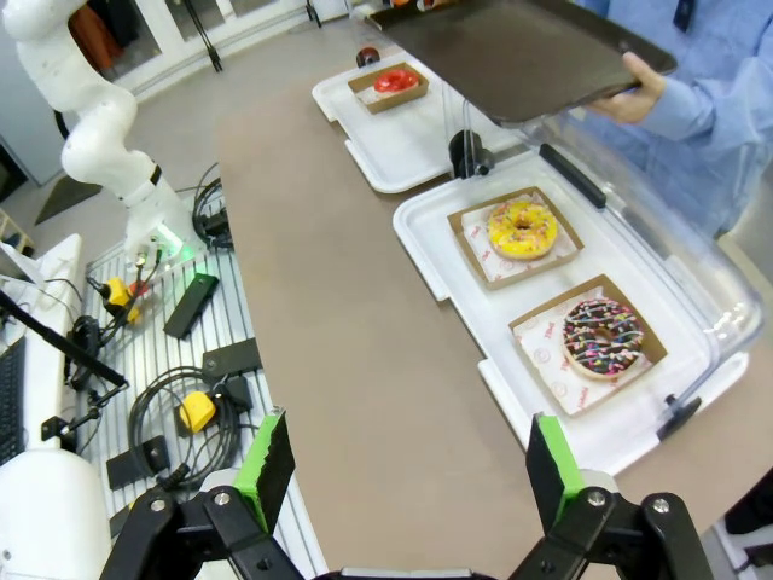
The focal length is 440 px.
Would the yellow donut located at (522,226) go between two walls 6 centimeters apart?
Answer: No
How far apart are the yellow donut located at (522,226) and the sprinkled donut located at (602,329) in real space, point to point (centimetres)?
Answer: 18.5 centimeters
